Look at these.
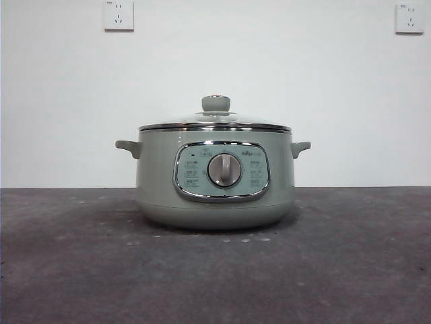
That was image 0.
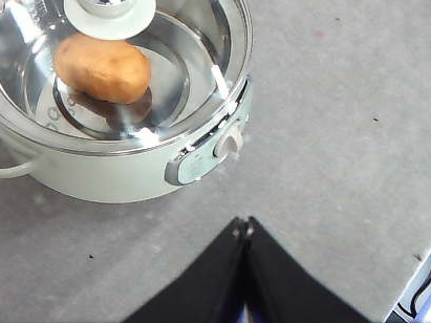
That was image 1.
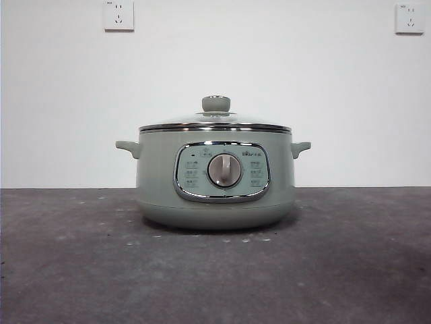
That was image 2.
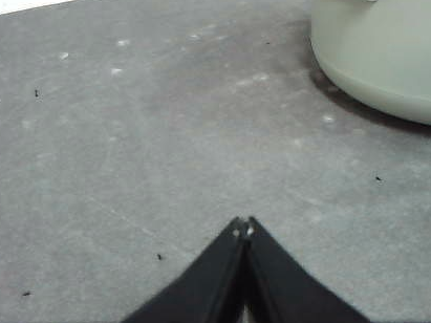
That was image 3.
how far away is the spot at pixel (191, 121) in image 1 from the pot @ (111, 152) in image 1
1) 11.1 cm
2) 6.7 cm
2
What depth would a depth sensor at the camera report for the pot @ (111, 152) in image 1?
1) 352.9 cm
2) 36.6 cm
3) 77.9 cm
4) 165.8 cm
2
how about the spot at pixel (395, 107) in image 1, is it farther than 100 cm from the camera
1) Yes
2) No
2
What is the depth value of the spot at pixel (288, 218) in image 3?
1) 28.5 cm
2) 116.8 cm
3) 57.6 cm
1
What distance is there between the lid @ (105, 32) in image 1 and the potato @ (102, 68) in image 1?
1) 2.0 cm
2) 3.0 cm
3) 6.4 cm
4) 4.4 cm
3
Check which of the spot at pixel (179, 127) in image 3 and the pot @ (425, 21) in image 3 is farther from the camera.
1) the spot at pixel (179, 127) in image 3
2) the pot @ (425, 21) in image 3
1
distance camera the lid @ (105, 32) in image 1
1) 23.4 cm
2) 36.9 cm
2
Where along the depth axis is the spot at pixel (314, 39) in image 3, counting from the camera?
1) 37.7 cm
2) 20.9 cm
1
